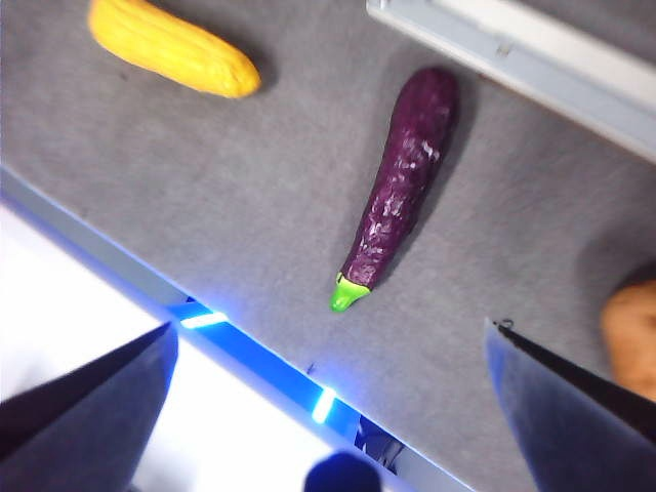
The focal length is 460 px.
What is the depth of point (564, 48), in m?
0.264
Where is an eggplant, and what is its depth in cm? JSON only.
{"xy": [400, 190], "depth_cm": 28.3}
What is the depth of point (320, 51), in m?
0.329
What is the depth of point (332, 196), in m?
0.330
